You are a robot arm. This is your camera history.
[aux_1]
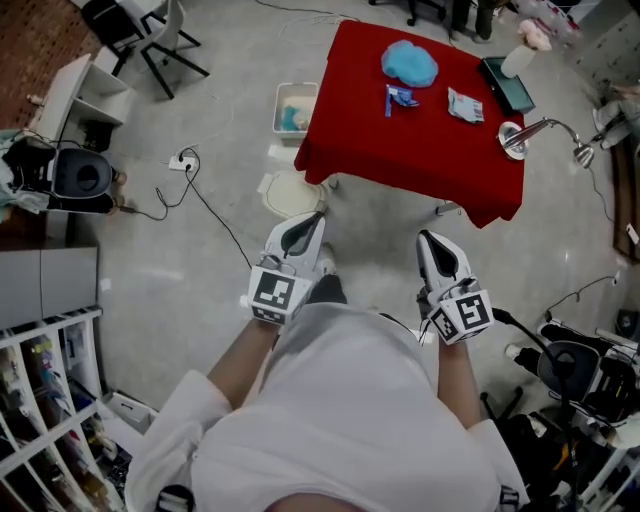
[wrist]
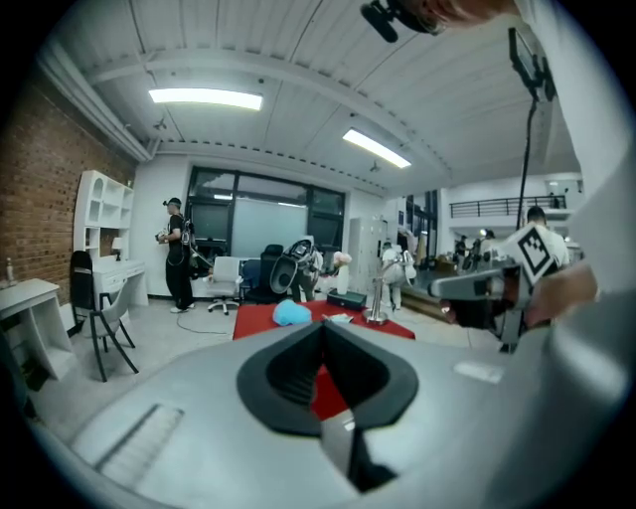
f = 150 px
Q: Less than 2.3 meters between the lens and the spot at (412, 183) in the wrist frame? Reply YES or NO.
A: NO.
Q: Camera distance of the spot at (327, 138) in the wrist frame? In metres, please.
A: Somewhere near 2.1 meters.
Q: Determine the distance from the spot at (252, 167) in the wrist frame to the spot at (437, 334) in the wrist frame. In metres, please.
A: It comes to 4.3 meters.
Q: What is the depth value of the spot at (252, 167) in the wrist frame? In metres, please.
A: The camera is 2.6 meters from the spot at (252, 167) in the wrist frame.
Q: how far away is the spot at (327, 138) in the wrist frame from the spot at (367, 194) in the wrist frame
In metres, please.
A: approx 2.1 meters
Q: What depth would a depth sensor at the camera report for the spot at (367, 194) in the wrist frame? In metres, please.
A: 3.8 meters.
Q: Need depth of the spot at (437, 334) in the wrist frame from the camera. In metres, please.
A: Roughly 1.7 meters from the viewpoint.
